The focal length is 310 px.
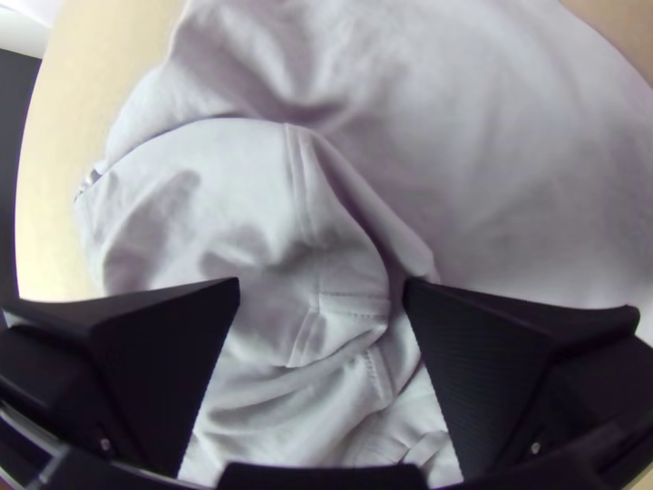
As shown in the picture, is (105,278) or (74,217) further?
(74,217)

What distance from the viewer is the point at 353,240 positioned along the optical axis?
0.107 meters

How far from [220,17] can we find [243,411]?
0.182 metres

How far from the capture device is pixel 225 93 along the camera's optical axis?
0.386 ft

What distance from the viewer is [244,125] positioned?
0.111m

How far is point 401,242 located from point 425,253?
0.034ft

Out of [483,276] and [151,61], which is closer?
[483,276]

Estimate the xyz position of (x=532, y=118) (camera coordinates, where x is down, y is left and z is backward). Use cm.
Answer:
(-4.8, -8.3, -9.7)

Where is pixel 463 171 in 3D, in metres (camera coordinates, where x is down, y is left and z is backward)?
(-0.028, -0.054, -0.111)

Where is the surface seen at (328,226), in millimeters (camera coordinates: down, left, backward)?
(-6, -1, -105)

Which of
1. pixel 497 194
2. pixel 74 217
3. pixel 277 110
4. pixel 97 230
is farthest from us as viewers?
pixel 74 217

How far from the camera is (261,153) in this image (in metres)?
0.108

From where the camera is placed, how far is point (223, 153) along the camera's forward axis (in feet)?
0.375

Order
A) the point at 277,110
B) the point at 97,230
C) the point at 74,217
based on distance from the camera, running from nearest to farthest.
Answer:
the point at 277,110 → the point at 97,230 → the point at 74,217

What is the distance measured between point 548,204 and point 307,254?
0.316ft

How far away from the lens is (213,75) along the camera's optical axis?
0.116 metres

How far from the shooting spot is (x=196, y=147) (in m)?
0.119

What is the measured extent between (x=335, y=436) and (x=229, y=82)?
0.162m

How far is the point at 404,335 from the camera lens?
0.114 meters

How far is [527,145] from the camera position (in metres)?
0.100

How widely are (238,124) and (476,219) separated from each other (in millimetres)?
100

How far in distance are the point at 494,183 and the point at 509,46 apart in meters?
0.061

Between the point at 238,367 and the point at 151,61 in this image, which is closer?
the point at 238,367
